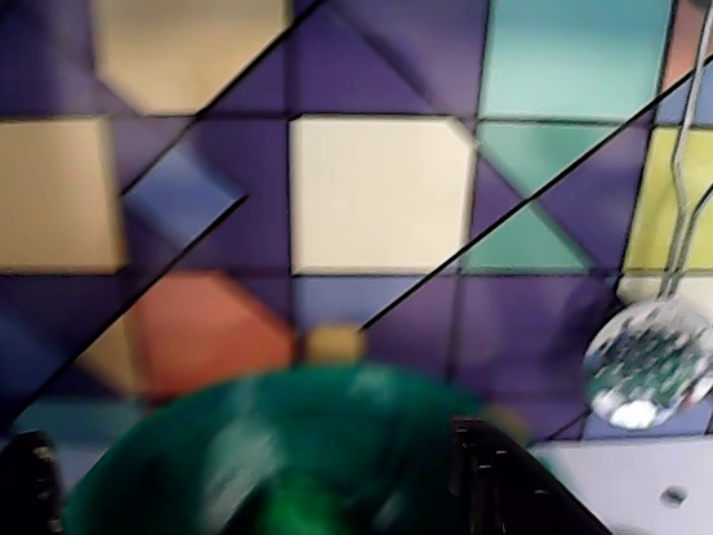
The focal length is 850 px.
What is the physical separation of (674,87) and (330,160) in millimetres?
102

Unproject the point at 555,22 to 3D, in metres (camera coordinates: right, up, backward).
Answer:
(0.054, 0.067, -0.226)

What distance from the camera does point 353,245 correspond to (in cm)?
25.5

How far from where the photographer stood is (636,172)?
25.1 centimetres

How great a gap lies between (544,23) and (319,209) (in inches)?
3.23

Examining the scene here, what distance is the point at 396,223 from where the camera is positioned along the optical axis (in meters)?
0.252

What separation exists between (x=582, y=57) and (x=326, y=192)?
8.1cm

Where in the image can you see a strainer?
[653, 361]

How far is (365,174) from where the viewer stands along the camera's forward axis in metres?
0.243

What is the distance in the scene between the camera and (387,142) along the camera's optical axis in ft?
0.783

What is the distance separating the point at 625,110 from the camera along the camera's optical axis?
24.1 cm

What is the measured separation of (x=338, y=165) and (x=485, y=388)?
0.320 feet

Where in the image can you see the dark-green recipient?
(188, 490)

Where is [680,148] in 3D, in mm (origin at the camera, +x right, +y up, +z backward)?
(97, 36, -248)

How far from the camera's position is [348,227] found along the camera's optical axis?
25.1 centimetres

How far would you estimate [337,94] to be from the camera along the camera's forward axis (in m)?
0.230
